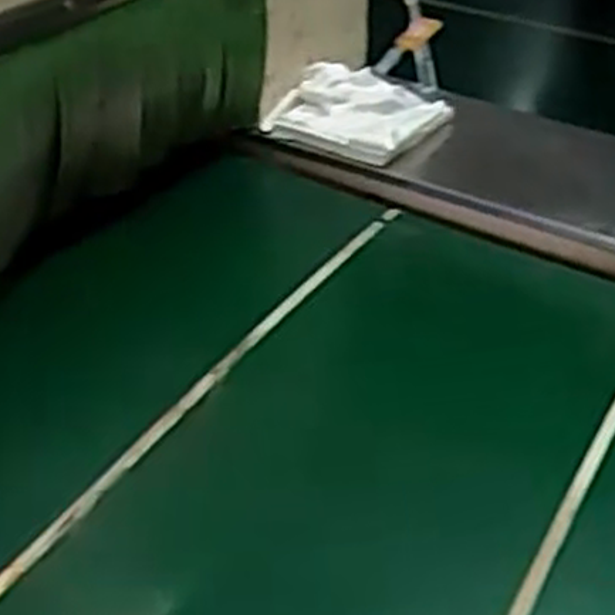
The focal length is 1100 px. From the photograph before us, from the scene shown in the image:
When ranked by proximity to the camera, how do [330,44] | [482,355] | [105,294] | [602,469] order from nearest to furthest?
[602,469] < [482,355] < [105,294] < [330,44]

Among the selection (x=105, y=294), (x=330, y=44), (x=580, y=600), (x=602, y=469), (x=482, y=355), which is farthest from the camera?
(x=330, y=44)

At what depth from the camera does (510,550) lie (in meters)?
0.774

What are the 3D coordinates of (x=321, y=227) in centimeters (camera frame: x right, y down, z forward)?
(1.5, -8.2, 114.0)

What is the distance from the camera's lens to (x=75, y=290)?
3.402ft

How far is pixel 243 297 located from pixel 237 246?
0.245 ft

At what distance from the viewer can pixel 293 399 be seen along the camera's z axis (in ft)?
2.911

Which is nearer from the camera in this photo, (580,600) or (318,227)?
(580,600)

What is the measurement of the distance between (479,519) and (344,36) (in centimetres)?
67.6

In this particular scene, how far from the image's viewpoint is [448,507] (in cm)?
79.7

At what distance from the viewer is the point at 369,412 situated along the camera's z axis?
87.2cm

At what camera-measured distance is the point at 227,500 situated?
2.640ft

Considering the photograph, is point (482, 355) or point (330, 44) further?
point (330, 44)

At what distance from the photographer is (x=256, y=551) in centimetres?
76.8

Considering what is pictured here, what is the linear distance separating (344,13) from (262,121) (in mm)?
169

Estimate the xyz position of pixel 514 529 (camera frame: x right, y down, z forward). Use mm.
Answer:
(148, 158, 789)

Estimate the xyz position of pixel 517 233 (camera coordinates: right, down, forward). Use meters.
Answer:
(0.214, -0.075, 1.111)

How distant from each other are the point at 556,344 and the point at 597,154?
343mm

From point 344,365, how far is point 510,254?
0.842 ft

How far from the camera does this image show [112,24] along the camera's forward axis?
96.4cm

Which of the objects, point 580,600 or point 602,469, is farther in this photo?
point 602,469

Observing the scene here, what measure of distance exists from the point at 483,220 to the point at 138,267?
0.350 m

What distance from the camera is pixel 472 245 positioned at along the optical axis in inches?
43.44
